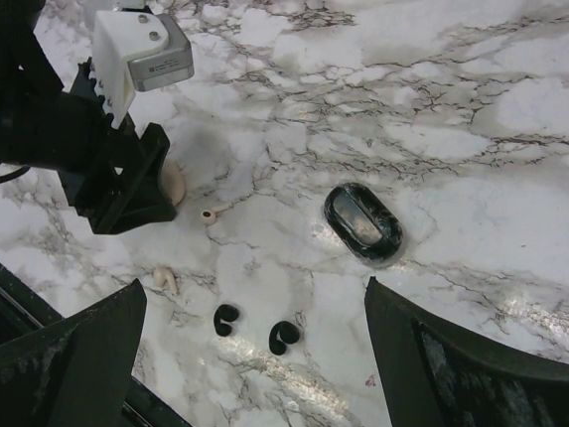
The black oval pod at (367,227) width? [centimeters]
3.8 centimeters.

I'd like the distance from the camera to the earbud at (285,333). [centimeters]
30.0 centimeters.

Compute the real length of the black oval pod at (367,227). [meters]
0.065 meters.

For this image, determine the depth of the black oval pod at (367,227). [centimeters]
27.5 centimeters.

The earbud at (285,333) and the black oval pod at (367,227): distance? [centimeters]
10.1 centimeters.

